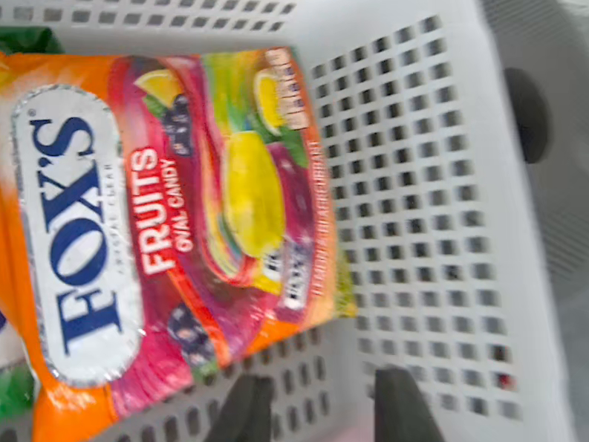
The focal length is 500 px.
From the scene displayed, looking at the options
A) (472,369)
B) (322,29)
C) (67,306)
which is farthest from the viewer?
(322,29)

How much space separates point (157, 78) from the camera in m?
0.209

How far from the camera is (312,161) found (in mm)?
256

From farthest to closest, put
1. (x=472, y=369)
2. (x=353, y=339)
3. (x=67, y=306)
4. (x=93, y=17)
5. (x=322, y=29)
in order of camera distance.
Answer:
1. (x=353, y=339)
2. (x=322, y=29)
3. (x=472, y=369)
4. (x=93, y=17)
5. (x=67, y=306)

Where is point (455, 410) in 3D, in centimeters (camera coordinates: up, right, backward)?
(-7.7, 7.4, -24.1)

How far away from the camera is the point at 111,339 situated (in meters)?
0.191

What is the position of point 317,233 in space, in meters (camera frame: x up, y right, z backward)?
(-0.004, 0.012, -0.250)

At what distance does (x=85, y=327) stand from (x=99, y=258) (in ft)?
0.072

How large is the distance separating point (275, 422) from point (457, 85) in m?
0.175

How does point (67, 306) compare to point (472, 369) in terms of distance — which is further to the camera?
point (472, 369)

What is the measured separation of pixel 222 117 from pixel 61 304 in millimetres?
96

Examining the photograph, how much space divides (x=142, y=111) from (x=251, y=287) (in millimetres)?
83

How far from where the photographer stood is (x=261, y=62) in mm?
248

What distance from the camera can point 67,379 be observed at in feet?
0.594

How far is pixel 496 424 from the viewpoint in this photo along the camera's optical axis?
22.7 cm

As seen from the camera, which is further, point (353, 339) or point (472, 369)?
point (353, 339)

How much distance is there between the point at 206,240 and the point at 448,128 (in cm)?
11.7

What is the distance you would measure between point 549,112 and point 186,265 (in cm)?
23.7

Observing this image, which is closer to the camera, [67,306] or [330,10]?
[67,306]

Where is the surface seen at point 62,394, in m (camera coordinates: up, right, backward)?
(-0.051, -0.076, -0.181)

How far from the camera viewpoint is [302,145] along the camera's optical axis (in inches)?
9.98

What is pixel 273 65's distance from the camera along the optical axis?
0.253 m

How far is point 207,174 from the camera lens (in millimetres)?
218
